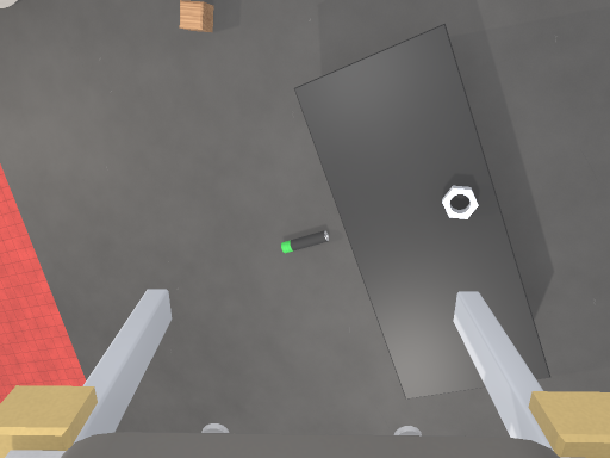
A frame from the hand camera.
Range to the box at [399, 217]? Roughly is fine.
~0.32 metres
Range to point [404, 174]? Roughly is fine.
~0.31 metres
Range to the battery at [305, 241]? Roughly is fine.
~0.42 metres
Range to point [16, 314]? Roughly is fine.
~1.65 metres
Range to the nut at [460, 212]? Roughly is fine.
~0.30 metres
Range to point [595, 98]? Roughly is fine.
~0.34 metres
